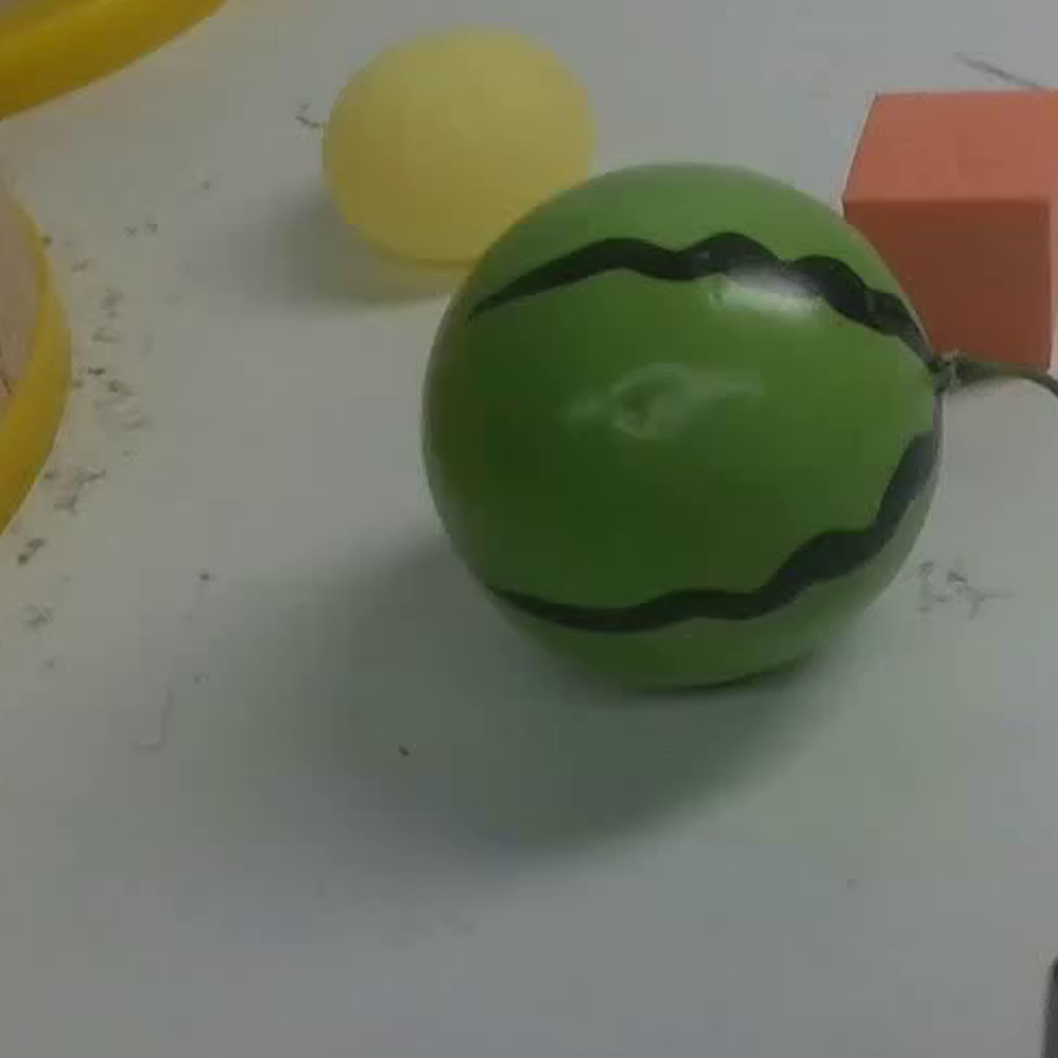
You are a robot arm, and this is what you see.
required jaw opening for the green watermelon ball: 2.8 inches
